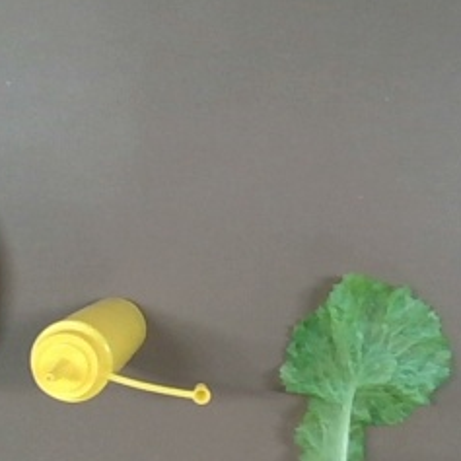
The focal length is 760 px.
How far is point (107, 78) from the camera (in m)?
0.552
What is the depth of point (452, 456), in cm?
57.4
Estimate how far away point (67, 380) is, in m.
0.420
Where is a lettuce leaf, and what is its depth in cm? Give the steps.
Location: (362, 368)
Edge pixels: (298, 452), (413, 295)
Size in pixels = √((413 − 298)² + (452 − 295)²) = 195 px
Physical size ≈ 14.3 cm
Depth = focal length × physical size / size in pixels = 760 × 14.3 / 195 = 55.7 cm
